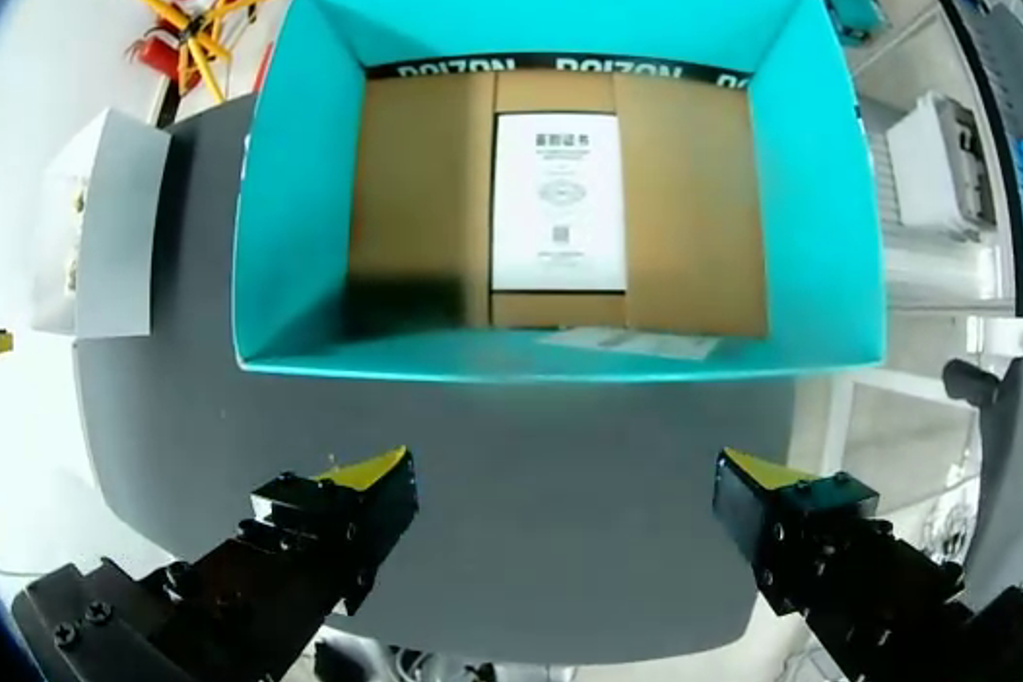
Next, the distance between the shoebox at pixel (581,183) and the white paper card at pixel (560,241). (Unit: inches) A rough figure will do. 2
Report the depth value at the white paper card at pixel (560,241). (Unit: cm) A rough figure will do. 35
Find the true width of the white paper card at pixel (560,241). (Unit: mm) 111
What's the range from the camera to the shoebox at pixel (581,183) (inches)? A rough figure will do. 14
